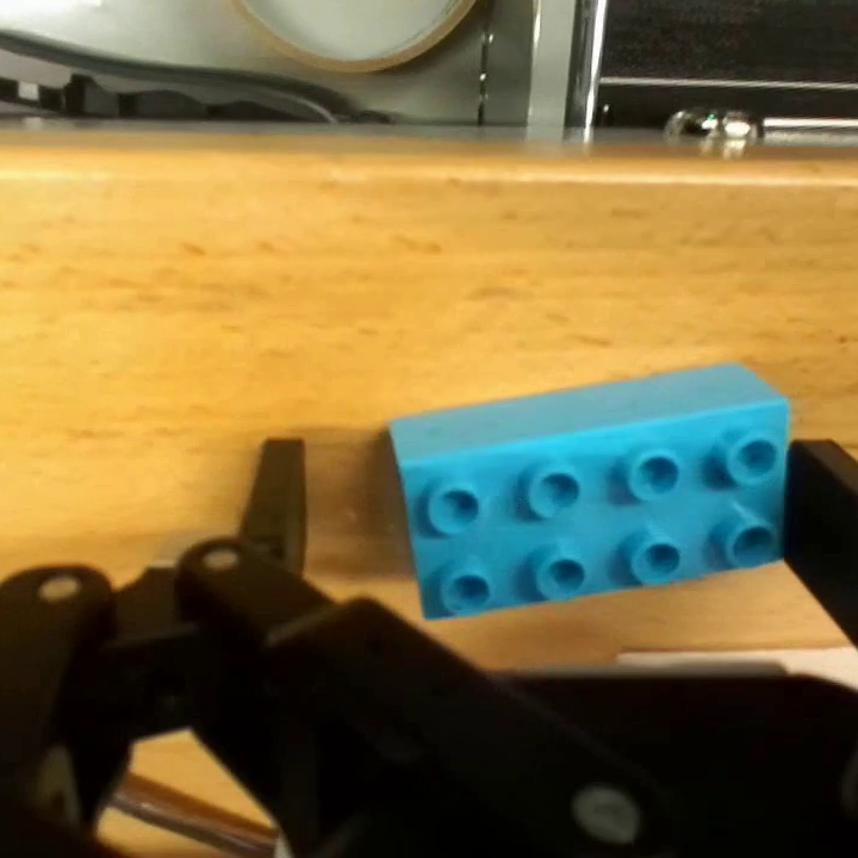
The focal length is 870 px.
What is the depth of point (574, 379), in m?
0.167
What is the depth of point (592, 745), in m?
0.075
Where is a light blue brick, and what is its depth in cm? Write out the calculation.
Pixel: (592, 490)
Endpoints: (408, 520), (784, 459)
Span in the image = √((784 - 408)² + (520 - 459)²) = 381 px
Real span ≈ 6.6 cm
Depth = focal length × real span / span in the image = 870 × 6.6 / 381 = 15.1 cm
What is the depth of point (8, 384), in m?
0.159
